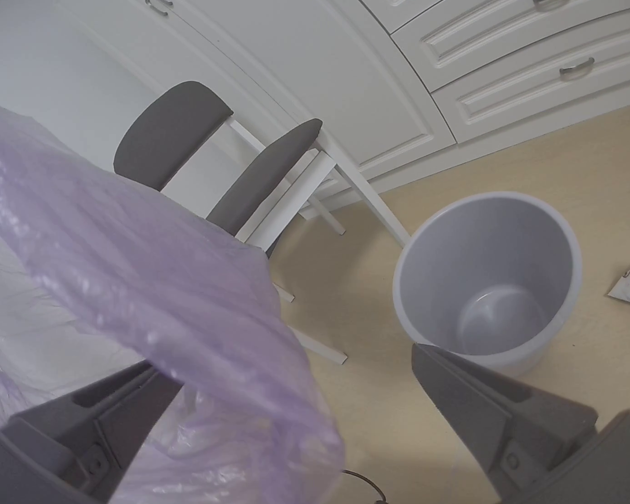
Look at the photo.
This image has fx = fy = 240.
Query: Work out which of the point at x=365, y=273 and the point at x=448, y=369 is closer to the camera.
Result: The point at x=448, y=369
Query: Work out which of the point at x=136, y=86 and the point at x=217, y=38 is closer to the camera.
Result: The point at x=217, y=38
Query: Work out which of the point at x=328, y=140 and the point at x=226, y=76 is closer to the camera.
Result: The point at x=328, y=140
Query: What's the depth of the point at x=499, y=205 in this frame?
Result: 10.8 inches
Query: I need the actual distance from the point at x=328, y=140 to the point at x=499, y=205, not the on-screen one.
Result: 12.0 inches
